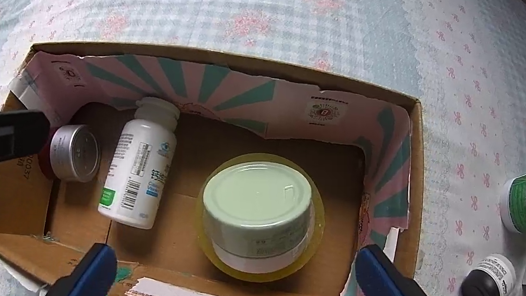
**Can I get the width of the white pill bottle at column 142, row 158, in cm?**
4.7 cm

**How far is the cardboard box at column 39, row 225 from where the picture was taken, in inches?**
8.9 in

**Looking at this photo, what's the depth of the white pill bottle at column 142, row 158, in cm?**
21.2 cm

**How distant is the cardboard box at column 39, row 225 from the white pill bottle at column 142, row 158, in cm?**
13.7 cm

